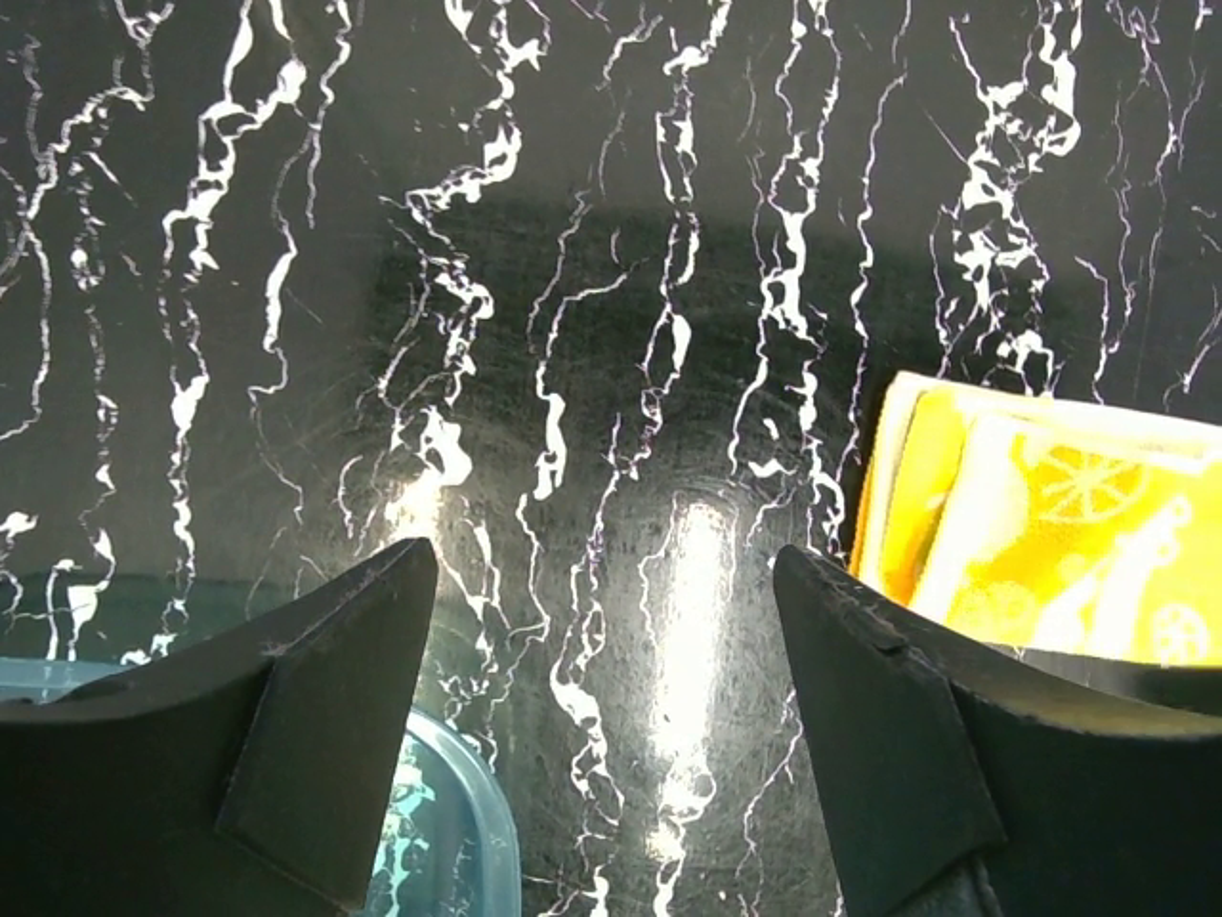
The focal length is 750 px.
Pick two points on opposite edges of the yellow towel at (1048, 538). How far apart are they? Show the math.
True span ~ 12.6 cm
Edge pixels: (1031, 644), (1070, 403)
Apparent span = sqrt((1070 - 1031)**2 + (644 - 403)**2) = 244 px
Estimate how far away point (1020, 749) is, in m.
0.064
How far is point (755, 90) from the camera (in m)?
0.370
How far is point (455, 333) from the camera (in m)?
0.365
